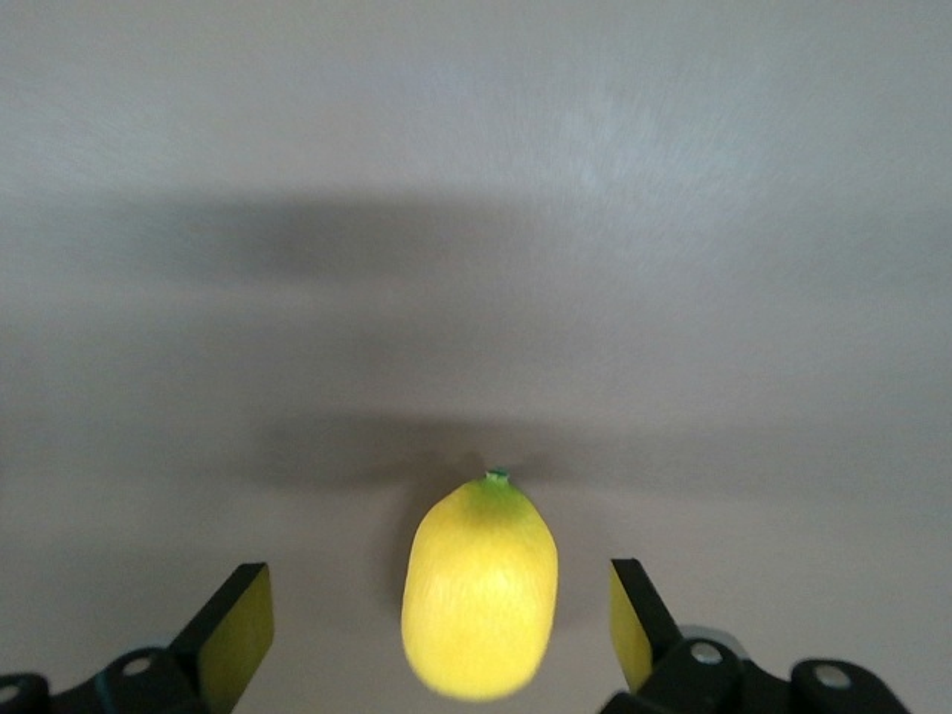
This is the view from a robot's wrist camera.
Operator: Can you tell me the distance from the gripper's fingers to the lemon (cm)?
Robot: 4.2
